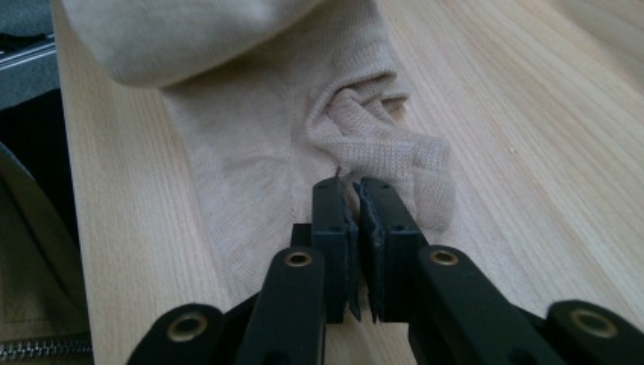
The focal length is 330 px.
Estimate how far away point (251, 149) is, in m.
0.13
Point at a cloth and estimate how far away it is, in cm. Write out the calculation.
Pixel: (271, 72)
Endpoints: (187, 152), (389, 47)
Apparent size = √((389 - 187)² + (152 - 47)²) = 228 px
Physical size ≈ 8.6 cm
Distance = focal length × physical size / apparent size = 330 × 8.6 / 228 = 12.4 cm
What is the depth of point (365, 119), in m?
0.11
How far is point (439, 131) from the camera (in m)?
0.13
